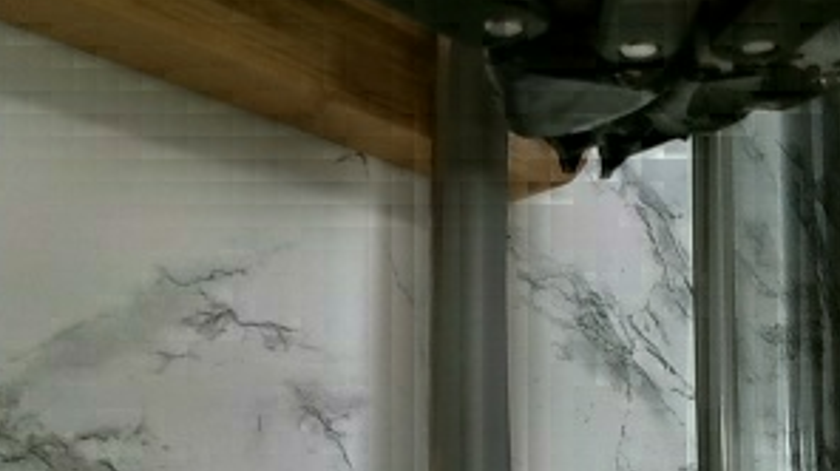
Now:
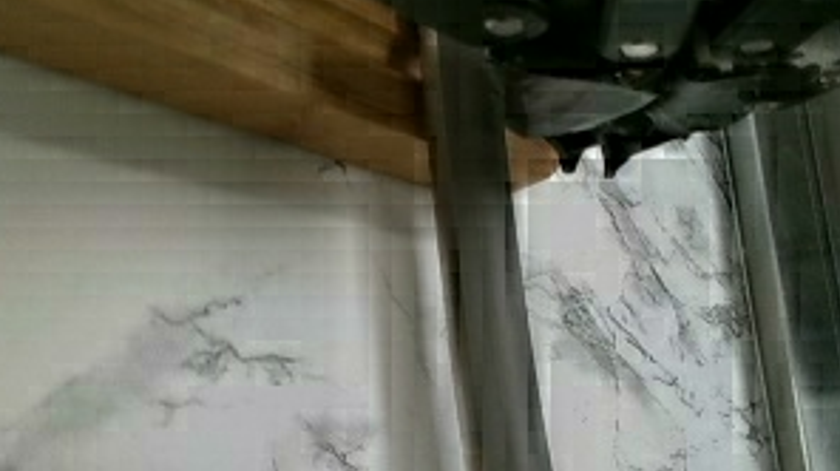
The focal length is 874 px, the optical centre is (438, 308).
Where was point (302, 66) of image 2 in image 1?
[321, 65]
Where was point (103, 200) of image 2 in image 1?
[127, 169]
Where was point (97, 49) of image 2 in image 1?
[130, 36]
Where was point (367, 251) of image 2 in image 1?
[377, 237]
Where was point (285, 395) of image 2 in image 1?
[278, 360]
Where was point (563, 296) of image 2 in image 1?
[581, 299]
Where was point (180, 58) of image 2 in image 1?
[201, 48]
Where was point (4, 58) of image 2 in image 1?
[53, 39]
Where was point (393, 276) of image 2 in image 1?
[400, 263]
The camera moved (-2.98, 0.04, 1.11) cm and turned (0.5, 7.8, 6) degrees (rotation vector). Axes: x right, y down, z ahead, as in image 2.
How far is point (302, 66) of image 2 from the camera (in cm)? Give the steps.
Same point in image 1: (321, 65)
Lens distortion: small
Without the rotation = (321, 65) rotated by (-0.5, -7.8, -6) degrees = (172, 86)
Shift in x = 172 - 302 = -130 px
Pixels from centre = 172 - 438 = -266 px
Depth = (focal length * move right - pixels from centre * move ahead) / shift = (874 * (-2.98) - (-266) * 1.11) / (-130) = (-2604.52 - (-295.26)) / (-130) = -2309.26 / (-130) = 17.8 cm
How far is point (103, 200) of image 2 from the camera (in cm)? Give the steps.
Same point in image 1: (127, 169)
Lens distortion: small
Without the rotation = (127, 169) rotated by (-0.5, -7.8, -6) degrees = (-28, 210)
Shift in x = -28 - 103 = -131 px
Pixels from centre = -28 - 438 = -466 px
Depth = (focal length * move right - pixels from centre * move ahead) / shift = (874 * (-2.98) - (-466) * 1.11) / (-131) = (-2604.52 - (-517.26)) / (-131) = -2087.26 / (-131) = 15.9 cm
